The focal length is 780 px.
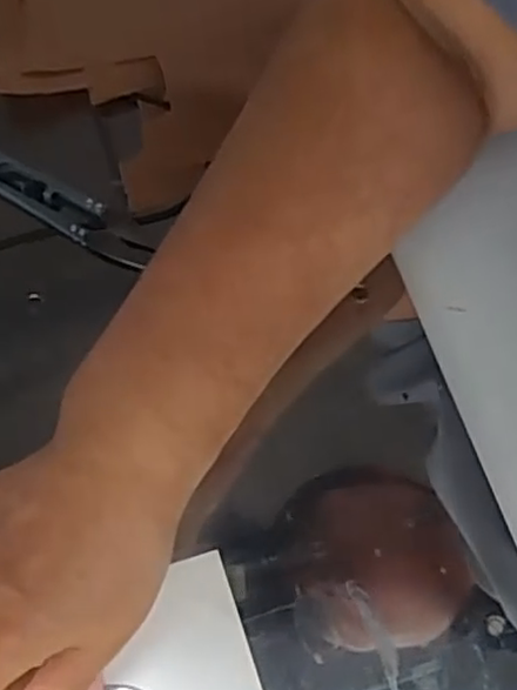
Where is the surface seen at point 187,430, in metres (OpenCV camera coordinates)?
(-0.027, 0.032, 0.286)

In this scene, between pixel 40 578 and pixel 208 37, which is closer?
pixel 40 578

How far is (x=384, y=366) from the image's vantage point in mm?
558

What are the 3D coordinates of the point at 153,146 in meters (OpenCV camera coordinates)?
(-0.054, -0.100, 0.401)

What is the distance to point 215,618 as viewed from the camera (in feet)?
1.059

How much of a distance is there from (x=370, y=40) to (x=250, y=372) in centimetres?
12.3

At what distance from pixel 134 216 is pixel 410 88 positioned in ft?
0.507

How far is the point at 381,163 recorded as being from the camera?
290 millimetres

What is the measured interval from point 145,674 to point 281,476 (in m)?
0.441

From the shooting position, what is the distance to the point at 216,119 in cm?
40.4

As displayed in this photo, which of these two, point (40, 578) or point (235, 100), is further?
point (235, 100)

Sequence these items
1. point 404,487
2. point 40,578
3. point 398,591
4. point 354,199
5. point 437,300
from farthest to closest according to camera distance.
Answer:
point 404,487 → point 398,591 → point 437,300 → point 354,199 → point 40,578

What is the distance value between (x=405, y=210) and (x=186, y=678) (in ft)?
0.690

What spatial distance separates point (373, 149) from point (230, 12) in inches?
6.91

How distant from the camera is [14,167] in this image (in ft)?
1.280

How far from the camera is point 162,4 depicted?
16.37 inches

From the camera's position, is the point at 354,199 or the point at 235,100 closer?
the point at 354,199

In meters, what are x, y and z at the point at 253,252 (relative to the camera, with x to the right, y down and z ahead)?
(-0.003, -0.033, 0.284)

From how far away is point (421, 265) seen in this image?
39.7 cm

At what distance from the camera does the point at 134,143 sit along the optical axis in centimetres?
40.9

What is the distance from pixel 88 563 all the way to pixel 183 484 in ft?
0.150

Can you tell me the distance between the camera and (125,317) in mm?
296

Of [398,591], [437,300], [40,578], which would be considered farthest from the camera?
[398,591]
